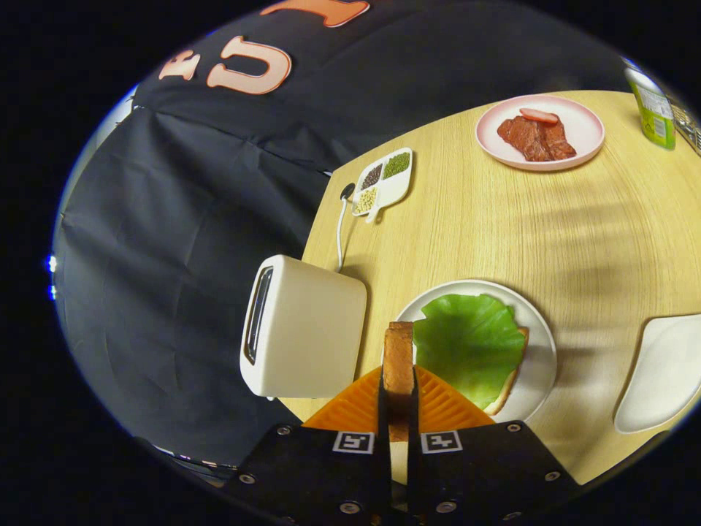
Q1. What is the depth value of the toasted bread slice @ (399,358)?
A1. 12.0 cm.

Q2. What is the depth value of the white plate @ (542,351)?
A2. 14.5 cm.

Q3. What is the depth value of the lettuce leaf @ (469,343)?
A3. 19.7 cm.

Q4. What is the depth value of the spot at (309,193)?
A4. 97.5 cm.

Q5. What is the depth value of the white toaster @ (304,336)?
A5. 29.8 cm.

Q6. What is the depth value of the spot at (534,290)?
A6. 18.6 cm.

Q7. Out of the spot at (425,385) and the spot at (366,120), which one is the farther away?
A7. The spot at (366,120).

